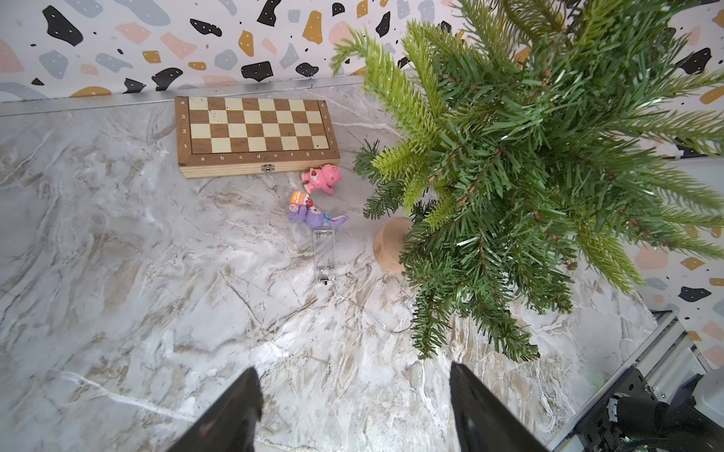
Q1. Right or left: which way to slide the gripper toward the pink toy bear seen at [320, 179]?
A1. left

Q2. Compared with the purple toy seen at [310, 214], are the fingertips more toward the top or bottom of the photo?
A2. Bottom.

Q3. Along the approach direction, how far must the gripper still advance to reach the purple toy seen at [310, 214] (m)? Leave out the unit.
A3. 0.295

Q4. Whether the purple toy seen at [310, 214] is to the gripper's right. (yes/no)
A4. No.

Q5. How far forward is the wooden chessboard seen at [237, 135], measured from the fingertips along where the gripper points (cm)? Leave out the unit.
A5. 35.3

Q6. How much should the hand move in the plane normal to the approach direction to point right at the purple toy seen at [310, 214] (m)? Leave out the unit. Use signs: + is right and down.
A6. [-0.072, 0.059]

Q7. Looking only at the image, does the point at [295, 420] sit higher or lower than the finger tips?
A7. Lower.

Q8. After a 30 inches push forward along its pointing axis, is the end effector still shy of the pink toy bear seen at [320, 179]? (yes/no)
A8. No.

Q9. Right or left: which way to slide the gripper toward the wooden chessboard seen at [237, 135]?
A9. left

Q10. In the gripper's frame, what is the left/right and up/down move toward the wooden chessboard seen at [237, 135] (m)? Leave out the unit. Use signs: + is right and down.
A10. [-0.186, -0.040]

